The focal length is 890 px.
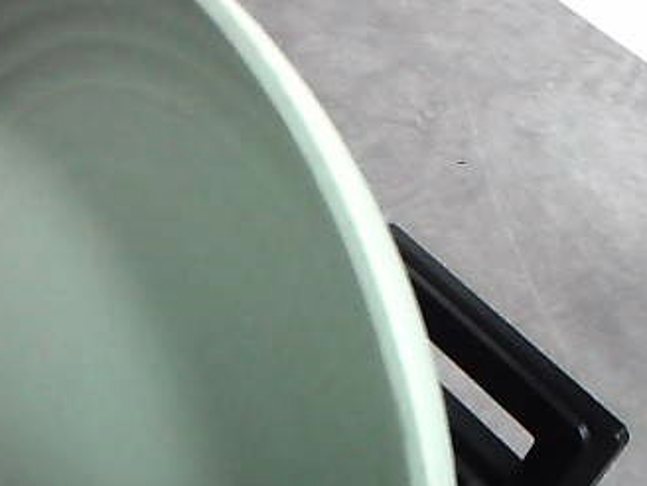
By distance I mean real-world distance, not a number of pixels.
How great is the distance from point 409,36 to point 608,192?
21.3cm

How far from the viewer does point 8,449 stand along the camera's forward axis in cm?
20.1

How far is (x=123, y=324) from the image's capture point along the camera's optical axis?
17.9 cm

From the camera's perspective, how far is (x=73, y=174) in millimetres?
182

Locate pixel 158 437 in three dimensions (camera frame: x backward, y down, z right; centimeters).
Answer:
(-17.5, 3.8, -3.1)

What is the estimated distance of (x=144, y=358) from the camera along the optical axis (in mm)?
176

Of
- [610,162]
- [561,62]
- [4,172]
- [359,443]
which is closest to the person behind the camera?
[359,443]

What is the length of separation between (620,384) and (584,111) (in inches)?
13.38

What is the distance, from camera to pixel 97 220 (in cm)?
17.9

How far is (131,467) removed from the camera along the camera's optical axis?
180mm

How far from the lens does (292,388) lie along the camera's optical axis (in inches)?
5.94

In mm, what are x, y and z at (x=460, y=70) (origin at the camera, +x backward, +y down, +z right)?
(-704, -134, 107)

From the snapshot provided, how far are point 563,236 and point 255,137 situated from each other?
16.86 inches

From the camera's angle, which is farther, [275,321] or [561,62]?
[561,62]

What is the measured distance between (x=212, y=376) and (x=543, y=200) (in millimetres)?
441

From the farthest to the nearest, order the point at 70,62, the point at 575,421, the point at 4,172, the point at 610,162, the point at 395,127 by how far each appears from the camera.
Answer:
the point at 610,162, the point at 395,127, the point at 575,421, the point at 4,172, the point at 70,62

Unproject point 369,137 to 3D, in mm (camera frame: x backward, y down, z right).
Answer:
(-570, -66, 29)

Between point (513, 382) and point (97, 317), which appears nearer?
point (97, 317)

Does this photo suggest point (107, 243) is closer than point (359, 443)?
No

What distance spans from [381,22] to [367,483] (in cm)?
63.1

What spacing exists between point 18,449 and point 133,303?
0.160 feet

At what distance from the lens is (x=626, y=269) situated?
0.54 m

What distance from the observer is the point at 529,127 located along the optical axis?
659 mm
